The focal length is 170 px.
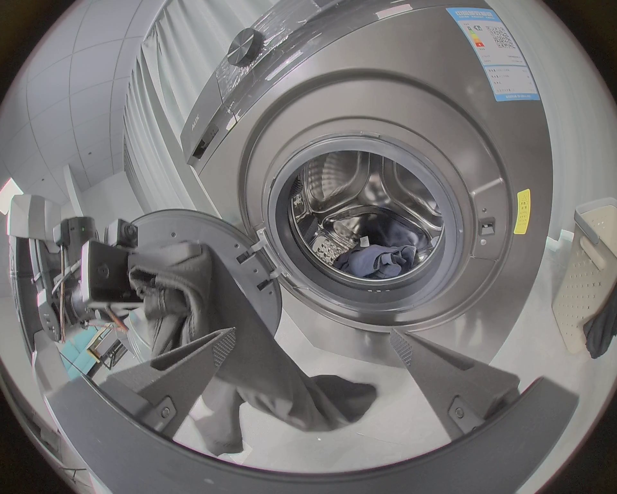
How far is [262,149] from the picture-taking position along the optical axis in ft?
0.786

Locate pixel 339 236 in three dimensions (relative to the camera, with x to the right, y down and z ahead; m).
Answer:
(0.121, -0.039, 0.649)

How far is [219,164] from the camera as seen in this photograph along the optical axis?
0.289m

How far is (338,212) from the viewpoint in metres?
0.583

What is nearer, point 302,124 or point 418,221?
point 302,124

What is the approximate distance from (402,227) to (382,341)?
373 millimetres

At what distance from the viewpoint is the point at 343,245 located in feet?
2.042

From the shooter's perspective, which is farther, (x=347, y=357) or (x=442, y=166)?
(x=347, y=357)

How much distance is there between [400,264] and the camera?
39.4 centimetres

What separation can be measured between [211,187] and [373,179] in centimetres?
42.7

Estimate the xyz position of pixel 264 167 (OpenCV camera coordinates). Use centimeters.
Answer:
(-7.4, -13.4, 26.0)

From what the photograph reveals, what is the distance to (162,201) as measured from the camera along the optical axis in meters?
1.237

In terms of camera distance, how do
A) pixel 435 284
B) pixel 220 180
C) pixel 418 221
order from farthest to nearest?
pixel 418 221 > pixel 220 180 > pixel 435 284

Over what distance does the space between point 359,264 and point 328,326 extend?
7.78 inches

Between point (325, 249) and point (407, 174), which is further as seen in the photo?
point (325, 249)

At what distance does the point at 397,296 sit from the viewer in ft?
0.964

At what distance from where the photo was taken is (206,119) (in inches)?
8.93

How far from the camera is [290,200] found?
1.136 ft

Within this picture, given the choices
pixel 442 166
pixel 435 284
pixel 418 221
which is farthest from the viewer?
pixel 418 221

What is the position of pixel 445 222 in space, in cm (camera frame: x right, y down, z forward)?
(16.6, -2.9, 16.8)

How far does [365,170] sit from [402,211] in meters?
0.164

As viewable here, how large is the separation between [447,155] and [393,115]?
0.072m

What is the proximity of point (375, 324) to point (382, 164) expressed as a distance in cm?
41.0
